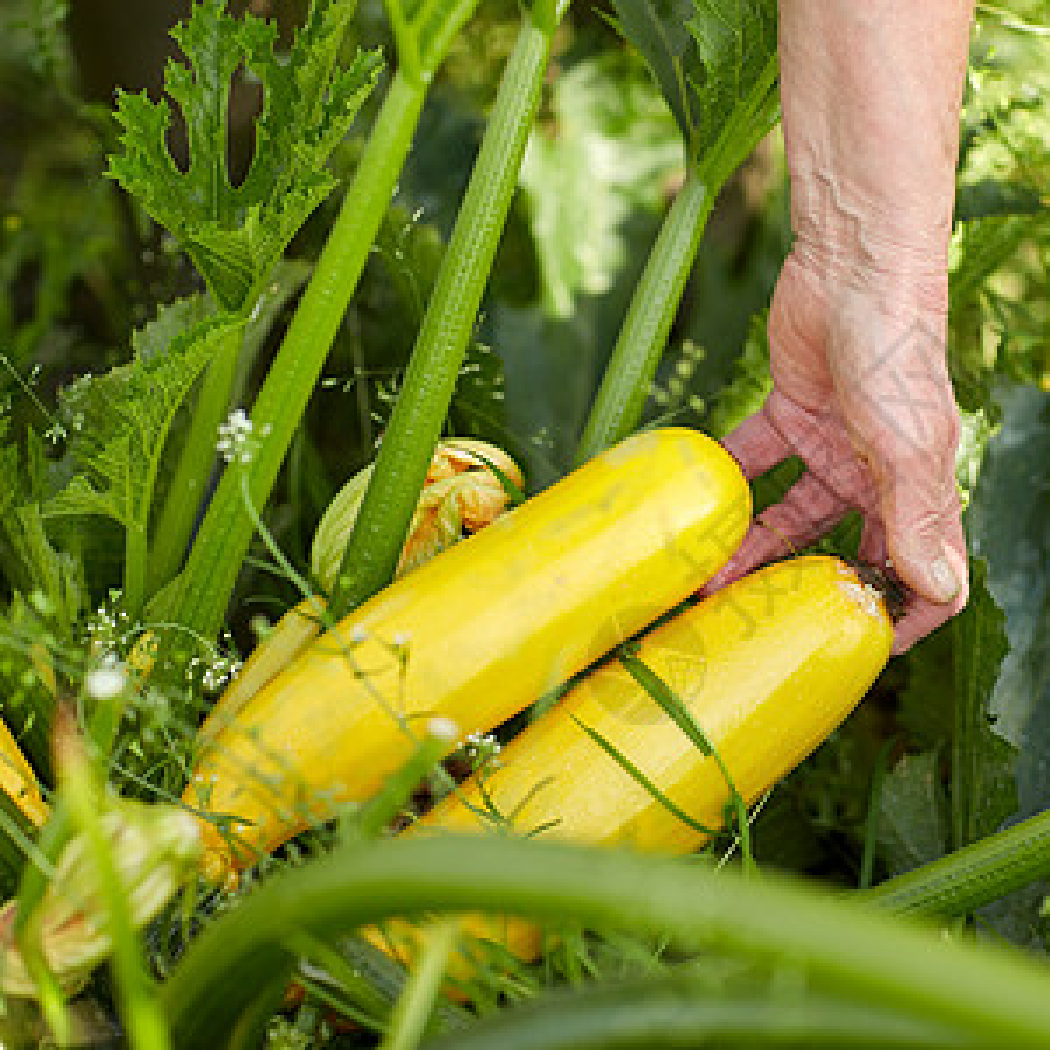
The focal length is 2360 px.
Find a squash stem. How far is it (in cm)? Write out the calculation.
Location: (295, 365)
Endpoints: (190, 624), (414, 71)
Size in the image = sqrt((414 - 190)**2 + (624 - 71)**2) = 597 px
Physical size ~ 21.1 cm
Distance = focal length * physical size / size in the image = 2360 * 21.1 / 597 = 83.4 cm
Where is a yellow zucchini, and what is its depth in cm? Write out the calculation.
Location: (474, 635)
Endpoints: (208, 810), (733, 467)
Size in the image = sqrt((733 - 208)**2 + (810 - 467)**2) = 627 px
Physical size ~ 22.5 cm
Distance = focal length * physical size / size in the image = 2360 * 22.5 / 627 = 84.7 cm
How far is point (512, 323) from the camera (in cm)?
117.1
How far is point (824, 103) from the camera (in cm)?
90.5
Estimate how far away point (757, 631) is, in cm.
87.9
